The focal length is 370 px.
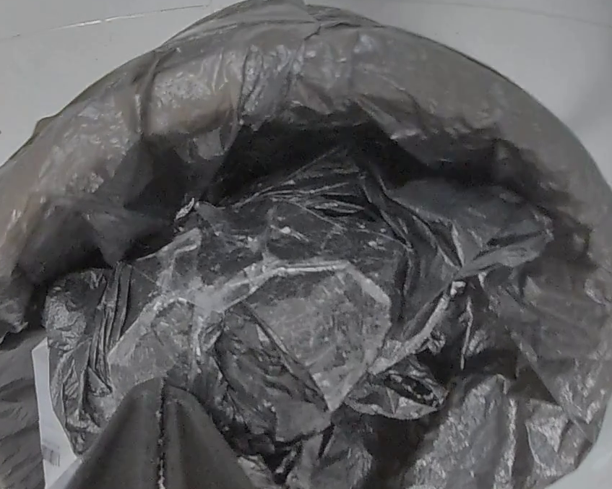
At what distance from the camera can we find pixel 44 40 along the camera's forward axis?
23.4cm

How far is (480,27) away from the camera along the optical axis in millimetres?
317

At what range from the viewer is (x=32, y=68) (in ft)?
0.78

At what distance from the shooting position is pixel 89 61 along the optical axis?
251mm

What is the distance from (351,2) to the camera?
11.23 inches

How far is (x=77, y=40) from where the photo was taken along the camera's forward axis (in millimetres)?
242

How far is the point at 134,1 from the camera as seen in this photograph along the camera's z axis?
9.58 inches
